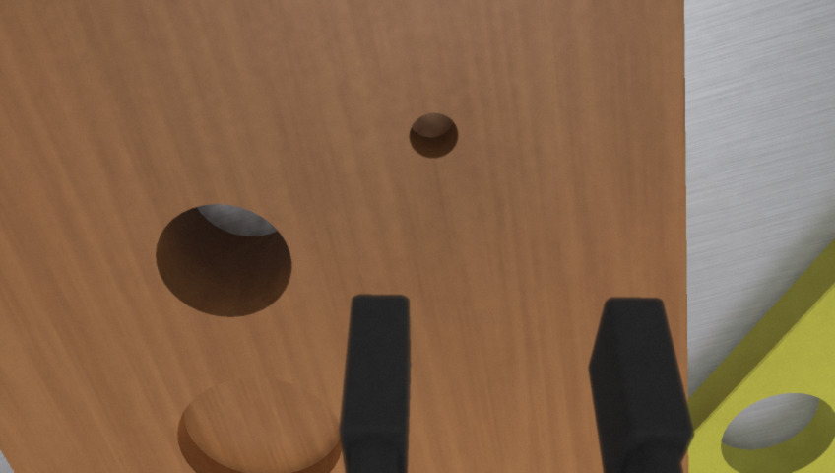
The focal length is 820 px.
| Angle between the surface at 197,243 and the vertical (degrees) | 0 |
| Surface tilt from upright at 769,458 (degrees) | 0 |
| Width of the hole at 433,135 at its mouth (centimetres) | 1.0 |
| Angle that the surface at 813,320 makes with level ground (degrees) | 0 |
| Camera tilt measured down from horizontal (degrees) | 59 |
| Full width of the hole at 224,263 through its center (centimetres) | 3.0 |
